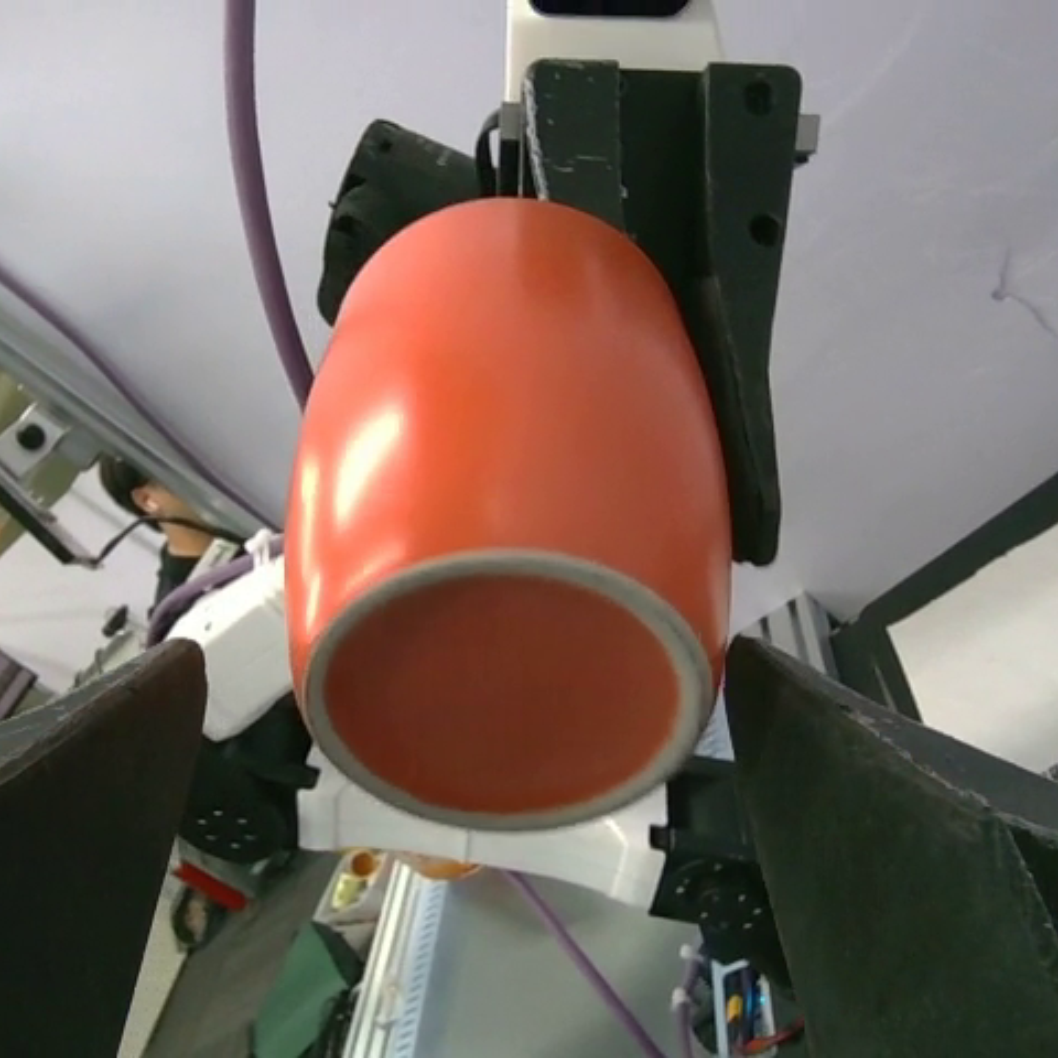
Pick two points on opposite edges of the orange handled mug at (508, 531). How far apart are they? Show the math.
Physical size ≈ 11.3 cm
Endpoints: (508, 199), (508, 827)
Size in the image = 827 - 199 = 628 px
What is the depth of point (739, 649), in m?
0.14
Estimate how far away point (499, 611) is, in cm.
10.8
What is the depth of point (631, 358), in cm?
13.2
